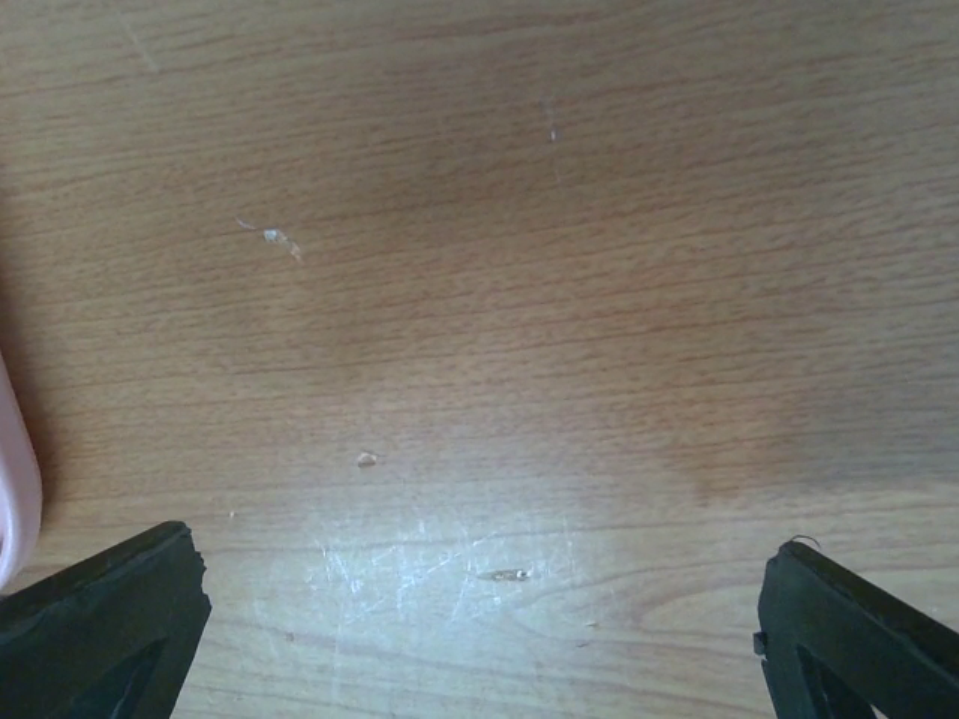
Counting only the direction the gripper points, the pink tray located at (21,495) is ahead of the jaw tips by 2.7 cm.
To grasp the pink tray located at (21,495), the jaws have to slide left.
